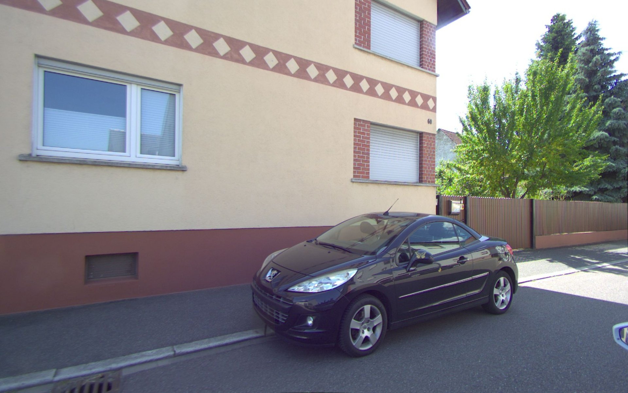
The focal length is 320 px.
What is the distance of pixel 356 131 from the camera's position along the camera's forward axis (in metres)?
7.11

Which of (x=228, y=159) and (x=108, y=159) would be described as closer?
(x=108, y=159)

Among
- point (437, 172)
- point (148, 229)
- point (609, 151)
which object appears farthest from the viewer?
point (437, 172)

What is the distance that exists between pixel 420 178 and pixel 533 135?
6481mm

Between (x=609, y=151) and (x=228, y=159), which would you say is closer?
(x=228, y=159)

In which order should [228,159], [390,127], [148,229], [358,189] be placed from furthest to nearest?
[390,127] → [358,189] → [228,159] → [148,229]

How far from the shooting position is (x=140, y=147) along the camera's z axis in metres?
4.99

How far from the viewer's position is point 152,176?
4.91 m

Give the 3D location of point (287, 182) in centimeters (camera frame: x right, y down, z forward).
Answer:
(-56, -30, 617)

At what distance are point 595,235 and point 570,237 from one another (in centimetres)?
239

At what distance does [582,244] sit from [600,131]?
577 centimetres

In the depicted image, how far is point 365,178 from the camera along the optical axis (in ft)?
23.5

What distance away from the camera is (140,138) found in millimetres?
4985

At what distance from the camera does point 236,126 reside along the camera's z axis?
5.61 meters

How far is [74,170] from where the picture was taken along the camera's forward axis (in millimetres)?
4390

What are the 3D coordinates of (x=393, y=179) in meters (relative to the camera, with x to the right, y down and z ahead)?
(1.86, -0.46, 7.80)

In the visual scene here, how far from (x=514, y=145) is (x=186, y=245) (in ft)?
40.0

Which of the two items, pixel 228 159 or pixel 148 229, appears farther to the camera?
pixel 228 159

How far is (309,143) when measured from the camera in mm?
6430

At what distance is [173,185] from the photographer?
5081 millimetres

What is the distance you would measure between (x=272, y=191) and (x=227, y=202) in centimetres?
87

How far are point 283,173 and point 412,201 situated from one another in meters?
3.65

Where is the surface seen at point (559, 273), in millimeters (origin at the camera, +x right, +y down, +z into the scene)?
(5423, 1601, 7192)
